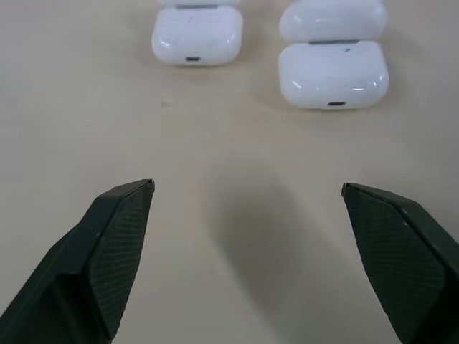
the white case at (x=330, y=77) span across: 33mm
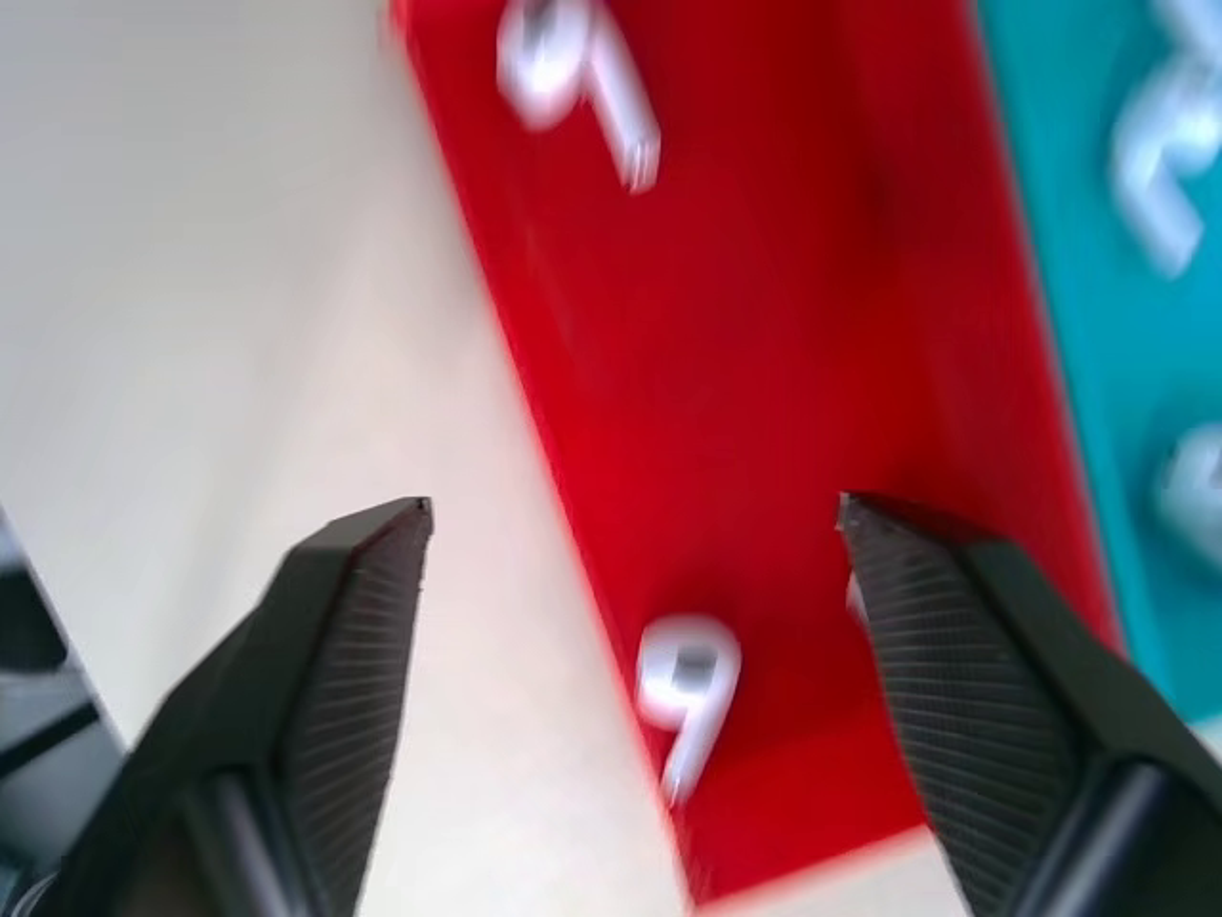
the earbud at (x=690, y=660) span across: 18mm
